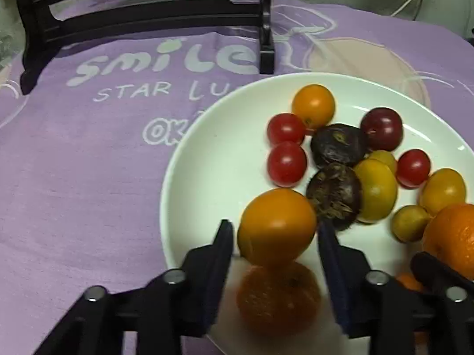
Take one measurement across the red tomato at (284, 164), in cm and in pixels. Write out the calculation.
Actual span: about 2.7 cm
Edge pixels: (267, 164), (307, 164)
Span in the image = 307 - 267 = 40 px
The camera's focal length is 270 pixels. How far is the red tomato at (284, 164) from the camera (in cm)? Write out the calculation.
Depth = focal length * actual span / span in the image = 270 * 2.7 / 40 = 18.2 cm
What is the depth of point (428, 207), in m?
0.176
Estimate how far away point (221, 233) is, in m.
0.108
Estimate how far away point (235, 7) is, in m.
0.301
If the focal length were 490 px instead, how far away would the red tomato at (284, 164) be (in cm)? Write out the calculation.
Depth = focal length * actual span / span in the image = 490 * 2.7 / 40 = 33.1 cm
